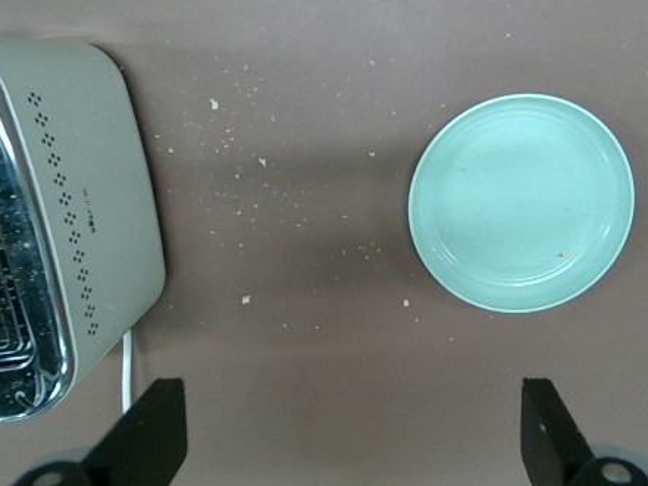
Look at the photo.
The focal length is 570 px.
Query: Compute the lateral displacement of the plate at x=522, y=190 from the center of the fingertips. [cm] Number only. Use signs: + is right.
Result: 12.8
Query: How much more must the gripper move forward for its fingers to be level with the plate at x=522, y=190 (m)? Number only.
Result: 0.352
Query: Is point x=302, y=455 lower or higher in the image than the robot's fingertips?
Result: lower
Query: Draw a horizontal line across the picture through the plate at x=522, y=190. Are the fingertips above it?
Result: no
